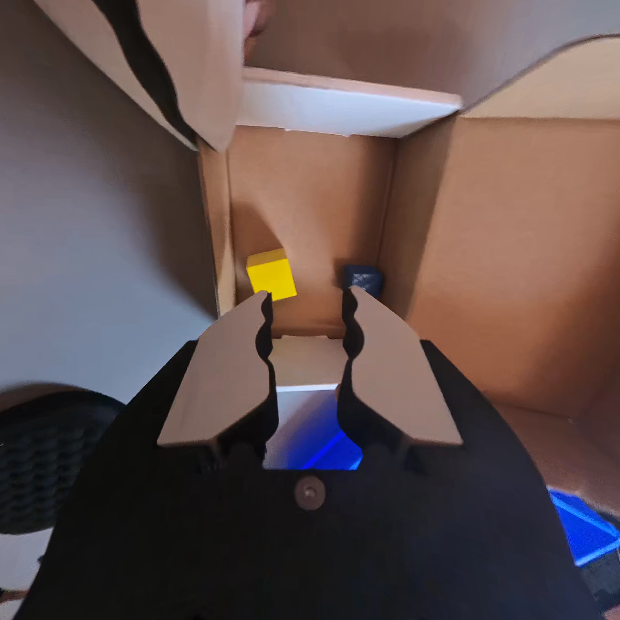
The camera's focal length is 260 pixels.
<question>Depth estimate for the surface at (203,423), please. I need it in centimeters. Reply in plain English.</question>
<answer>The z-distance from the camera to the surface at (203,423) is 6.6 centimeters.</answer>
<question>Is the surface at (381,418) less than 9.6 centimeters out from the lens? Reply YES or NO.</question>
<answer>YES</answer>
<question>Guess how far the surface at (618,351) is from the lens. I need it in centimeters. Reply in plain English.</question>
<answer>Looking through the camera, the surface at (618,351) is about 13.0 centimeters away.</answer>
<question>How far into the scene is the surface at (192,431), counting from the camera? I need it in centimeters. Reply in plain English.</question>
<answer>The camera is separated from the surface at (192,431) by 6.4 centimeters.</answer>
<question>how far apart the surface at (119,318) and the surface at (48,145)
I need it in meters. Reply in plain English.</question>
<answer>From the surface at (119,318) to the surface at (48,145) it is 0.104 meters.</answer>
